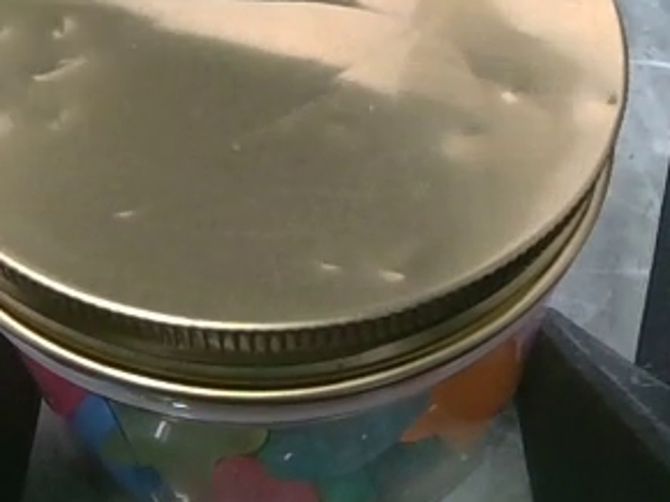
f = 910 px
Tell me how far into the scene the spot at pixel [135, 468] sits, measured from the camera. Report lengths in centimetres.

12.1 centimetres

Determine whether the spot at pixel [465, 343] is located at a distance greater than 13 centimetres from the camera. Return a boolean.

False

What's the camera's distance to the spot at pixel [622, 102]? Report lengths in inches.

3.6 inches

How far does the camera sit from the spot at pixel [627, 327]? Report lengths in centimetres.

15.9 centimetres

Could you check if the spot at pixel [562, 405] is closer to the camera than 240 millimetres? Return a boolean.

True

